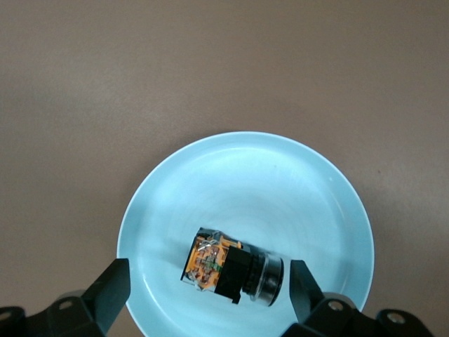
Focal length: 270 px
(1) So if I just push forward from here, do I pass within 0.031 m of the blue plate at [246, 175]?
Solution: no
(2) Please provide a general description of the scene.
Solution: A round, light blue plate rests on a plain brownish surface. On the plate lies a small device with a black and transparent body, orange parts visible inside, and a dark rounded end with a metallic ring. Two black gripper fingers extend into view from the lower corners.
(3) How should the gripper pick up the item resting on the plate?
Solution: It should close its fingers gently around the sides of the item's body and lift it straight up.
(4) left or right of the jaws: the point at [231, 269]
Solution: right
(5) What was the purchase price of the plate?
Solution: The price of the plate cannot be determined from the photograph.
